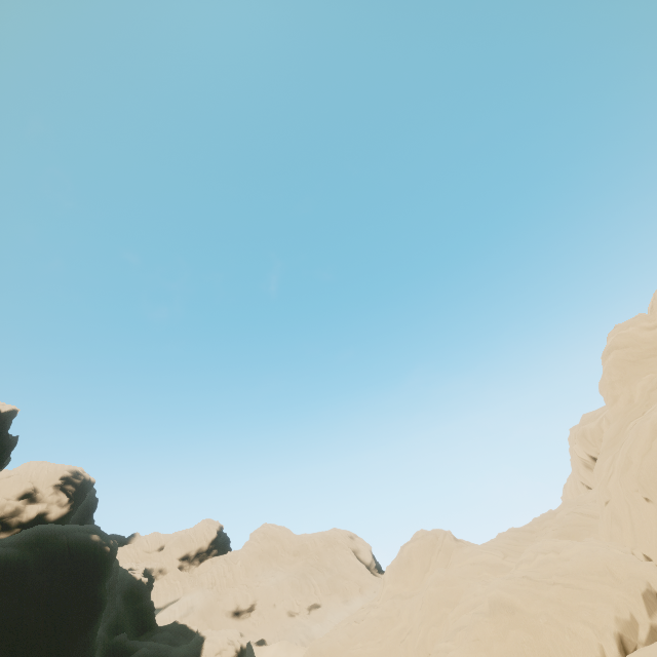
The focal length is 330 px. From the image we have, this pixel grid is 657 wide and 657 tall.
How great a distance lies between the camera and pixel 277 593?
7169 cm

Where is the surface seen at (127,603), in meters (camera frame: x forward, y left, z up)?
(50.16, 30.64, -41.93)

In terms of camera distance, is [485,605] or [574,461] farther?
[574,461]

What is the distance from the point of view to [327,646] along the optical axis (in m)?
24.5

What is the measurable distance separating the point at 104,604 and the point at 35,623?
5.96 meters

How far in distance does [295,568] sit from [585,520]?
2926 inches

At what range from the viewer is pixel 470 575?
19.2 m

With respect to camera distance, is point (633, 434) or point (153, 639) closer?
point (633, 434)

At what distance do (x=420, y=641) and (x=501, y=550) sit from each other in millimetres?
7384

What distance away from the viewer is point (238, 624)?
69938mm

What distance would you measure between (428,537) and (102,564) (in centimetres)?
3774

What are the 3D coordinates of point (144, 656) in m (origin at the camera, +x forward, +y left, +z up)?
(37.81, 21.21, -37.75)

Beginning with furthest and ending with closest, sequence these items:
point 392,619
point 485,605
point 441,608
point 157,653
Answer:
point 157,653 → point 392,619 → point 441,608 → point 485,605

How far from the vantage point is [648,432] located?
15.5 metres

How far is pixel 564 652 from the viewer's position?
34.5ft

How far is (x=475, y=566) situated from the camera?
1983 centimetres

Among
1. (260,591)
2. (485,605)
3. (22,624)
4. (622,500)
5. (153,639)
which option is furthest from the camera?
(260,591)

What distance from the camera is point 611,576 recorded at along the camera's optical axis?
39.4 feet

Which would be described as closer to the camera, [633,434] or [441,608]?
[633,434]

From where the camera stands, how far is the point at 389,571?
1108 inches

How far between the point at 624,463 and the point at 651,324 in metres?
13.2

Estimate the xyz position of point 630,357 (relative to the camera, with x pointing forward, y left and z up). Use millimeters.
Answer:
(22688, -20880, -2021)

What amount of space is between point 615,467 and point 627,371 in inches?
340
